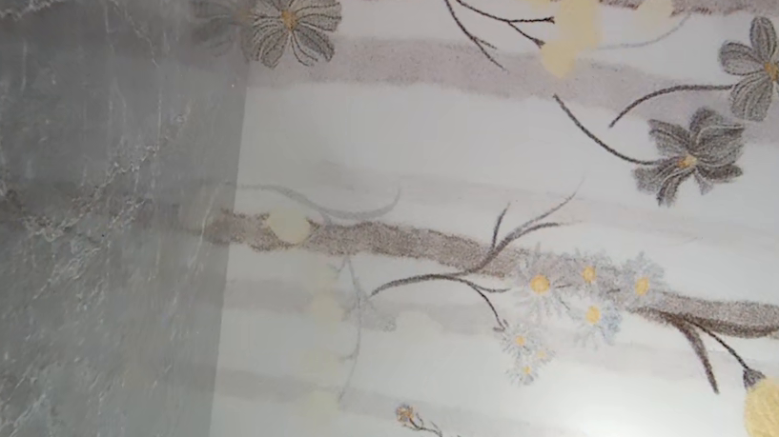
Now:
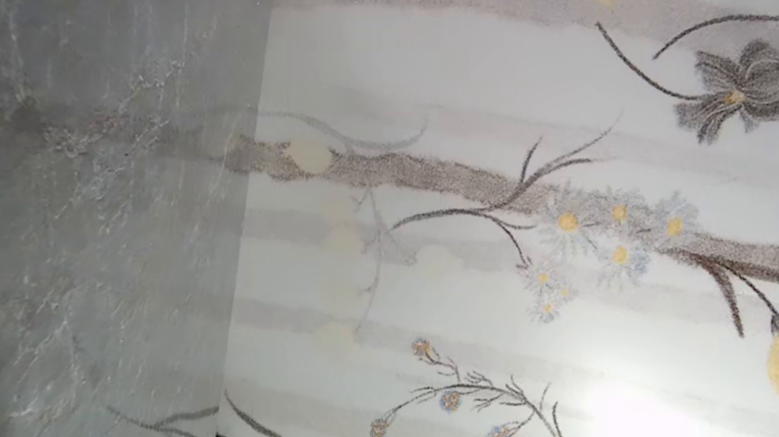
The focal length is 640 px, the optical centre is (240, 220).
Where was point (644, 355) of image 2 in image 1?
[623, 415]
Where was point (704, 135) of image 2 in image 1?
[662, 198]
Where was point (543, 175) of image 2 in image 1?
[514, 239]
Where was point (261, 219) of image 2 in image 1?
[242, 289]
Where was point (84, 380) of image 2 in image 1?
out of view
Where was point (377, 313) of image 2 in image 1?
[359, 380]
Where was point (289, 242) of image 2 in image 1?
[271, 311]
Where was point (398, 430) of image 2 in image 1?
out of view
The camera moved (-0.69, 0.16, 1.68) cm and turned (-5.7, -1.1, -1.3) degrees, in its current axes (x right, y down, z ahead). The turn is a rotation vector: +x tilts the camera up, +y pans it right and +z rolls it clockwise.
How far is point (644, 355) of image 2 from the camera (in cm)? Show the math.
Match in image 1: (623, 415)
Lens distortion: small, but non-square pixels can throw off triangulation
Estimated depth ≈ 68.2 cm
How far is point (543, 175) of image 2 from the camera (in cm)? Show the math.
Match in image 1: (514, 239)
Lens distortion: small
Without the rotation = (514, 239) rotated by (5.7, 1.1, 1.3) degrees = (529, 182)
Disparity in x = 529 - 543 = -14 px
Pixels from centre = 529 - 240 = 289 px
Depth = (focal length × move right - pixels from centre × move ahead) / disparity = (640 × (-0.69) - 289 × 1.68) / (-14) = (-441.6 - 485.52) / (-14) = -927.12 / (-14) = 66.2 cm
